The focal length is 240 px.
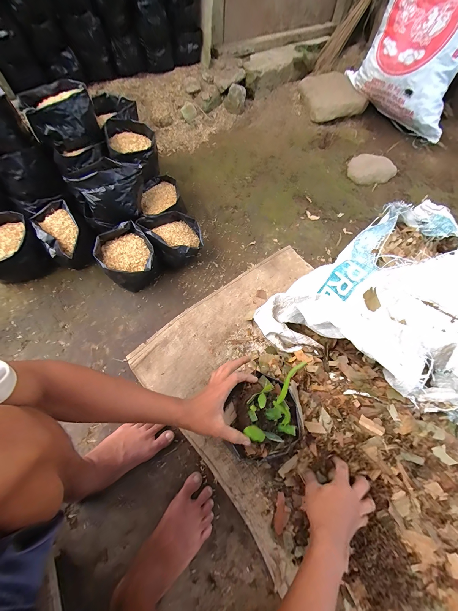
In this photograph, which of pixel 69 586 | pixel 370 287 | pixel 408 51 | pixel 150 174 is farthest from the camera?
pixel 408 51

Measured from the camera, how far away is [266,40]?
105.0 cm

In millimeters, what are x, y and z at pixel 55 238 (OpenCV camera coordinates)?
(-480, -187, 654)

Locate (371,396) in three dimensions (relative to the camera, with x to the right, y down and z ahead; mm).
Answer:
(282, 181, 468)

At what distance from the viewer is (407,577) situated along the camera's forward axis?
0.408 meters

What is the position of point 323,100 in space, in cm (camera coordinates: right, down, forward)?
(43.1, -93.7, 108.1)

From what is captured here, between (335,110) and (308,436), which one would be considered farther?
(335,110)

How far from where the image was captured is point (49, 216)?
0.657m

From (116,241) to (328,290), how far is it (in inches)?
23.37

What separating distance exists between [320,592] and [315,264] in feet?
2.334

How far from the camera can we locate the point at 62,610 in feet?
1.276

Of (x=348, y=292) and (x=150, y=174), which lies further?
(x=150, y=174)

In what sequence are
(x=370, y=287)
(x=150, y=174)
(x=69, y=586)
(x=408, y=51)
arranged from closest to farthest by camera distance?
(x=69, y=586), (x=370, y=287), (x=150, y=174), (x=408, y=51)

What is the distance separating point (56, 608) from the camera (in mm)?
378

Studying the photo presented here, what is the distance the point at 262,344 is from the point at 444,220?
526 millimetres

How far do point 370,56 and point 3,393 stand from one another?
1545mm

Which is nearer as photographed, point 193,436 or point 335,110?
point 193,436

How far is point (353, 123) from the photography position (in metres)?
1.114

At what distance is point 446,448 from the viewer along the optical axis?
0.414 meters

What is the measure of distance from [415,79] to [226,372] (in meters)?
1.357

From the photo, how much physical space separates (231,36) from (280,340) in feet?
4.113

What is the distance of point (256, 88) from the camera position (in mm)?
1042

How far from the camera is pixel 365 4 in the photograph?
1090mm
